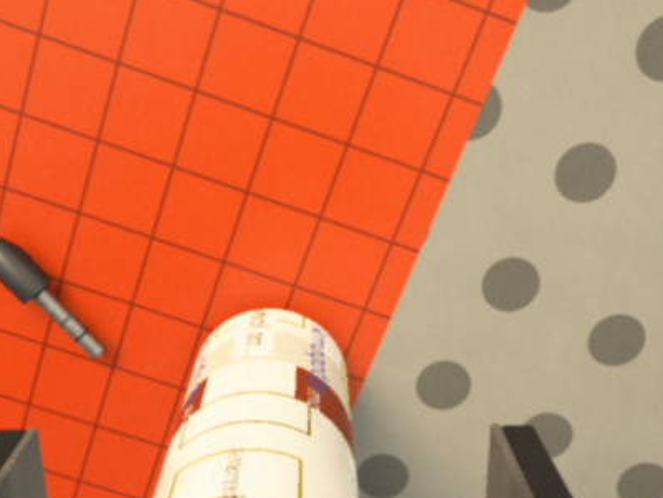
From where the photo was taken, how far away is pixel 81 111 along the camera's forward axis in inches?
9.89

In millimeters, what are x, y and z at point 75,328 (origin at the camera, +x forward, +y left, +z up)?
(263, 87, -27)

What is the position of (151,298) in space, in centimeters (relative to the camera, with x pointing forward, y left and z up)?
(27.0, 6.3, -1.7)

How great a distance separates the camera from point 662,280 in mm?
273

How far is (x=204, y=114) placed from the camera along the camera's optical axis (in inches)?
9.95

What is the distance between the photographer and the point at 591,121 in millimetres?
257

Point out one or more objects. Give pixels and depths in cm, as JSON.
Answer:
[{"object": "plug", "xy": [33, 285], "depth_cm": 25.5}]

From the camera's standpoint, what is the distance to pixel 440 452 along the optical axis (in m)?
0.291

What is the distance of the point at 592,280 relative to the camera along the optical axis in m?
0.273

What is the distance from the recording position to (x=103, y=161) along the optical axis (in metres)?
0.256

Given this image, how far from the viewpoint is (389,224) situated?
26.5 cm
